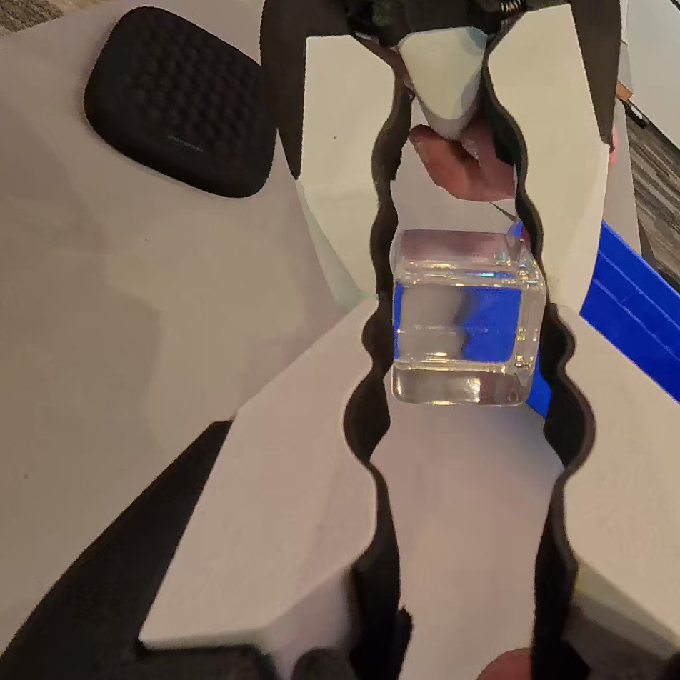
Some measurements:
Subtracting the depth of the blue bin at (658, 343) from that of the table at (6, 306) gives -25.7 cm.
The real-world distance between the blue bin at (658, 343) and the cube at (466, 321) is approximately 56.4 cm.
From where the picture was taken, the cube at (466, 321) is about 14.0 cm away.
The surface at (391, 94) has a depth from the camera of 16.5 cm.
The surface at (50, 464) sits 30.2 cm from the camera.
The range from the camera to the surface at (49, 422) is 31.2 cm.
